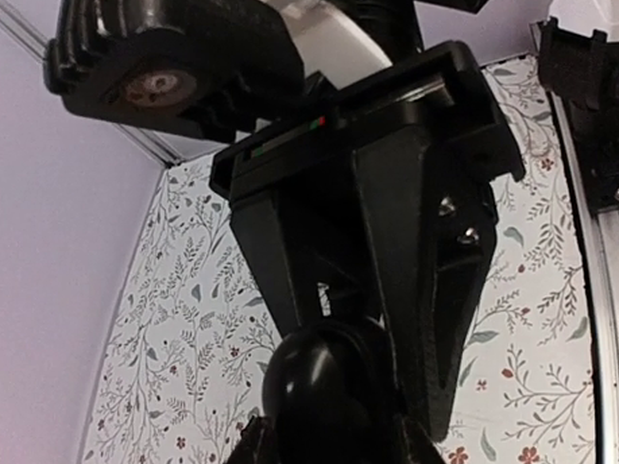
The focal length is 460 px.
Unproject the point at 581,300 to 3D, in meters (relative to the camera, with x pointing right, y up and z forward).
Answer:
(0.245, -0.065, 0.363)

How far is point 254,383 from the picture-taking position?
52.0cm

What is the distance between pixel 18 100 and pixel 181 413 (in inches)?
22.38

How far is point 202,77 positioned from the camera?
0.288ft

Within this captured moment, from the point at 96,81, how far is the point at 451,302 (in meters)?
0.113

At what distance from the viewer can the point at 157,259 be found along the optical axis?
0.749 m

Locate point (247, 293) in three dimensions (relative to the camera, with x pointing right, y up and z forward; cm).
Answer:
(-8.1, -8.0, 59.6)

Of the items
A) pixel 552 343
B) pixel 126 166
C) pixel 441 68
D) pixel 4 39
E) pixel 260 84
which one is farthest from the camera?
pixel 126 166

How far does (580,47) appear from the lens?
1.032 feet

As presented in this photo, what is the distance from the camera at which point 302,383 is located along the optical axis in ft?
0.313

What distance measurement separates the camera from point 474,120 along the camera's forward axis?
127 millimetres

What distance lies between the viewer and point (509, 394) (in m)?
0.363

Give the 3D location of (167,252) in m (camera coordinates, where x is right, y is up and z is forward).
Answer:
(-0.236, -0.036, 0.743)

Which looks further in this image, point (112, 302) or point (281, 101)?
point (112, 302)

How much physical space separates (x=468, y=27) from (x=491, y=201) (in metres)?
0.503

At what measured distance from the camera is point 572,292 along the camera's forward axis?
0.372 metres

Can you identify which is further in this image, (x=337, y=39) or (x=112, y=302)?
(x=112, y=302)

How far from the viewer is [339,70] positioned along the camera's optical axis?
13.2cm

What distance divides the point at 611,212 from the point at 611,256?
48 millimetres

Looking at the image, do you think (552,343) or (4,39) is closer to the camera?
(552,343)

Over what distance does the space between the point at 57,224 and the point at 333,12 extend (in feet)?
2.397

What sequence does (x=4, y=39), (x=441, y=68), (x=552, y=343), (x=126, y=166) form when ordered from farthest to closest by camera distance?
(x=126, y=166)
(x=4, y=39)
(x=552, y=343)
(x=441, y=68)

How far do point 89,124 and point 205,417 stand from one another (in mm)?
567
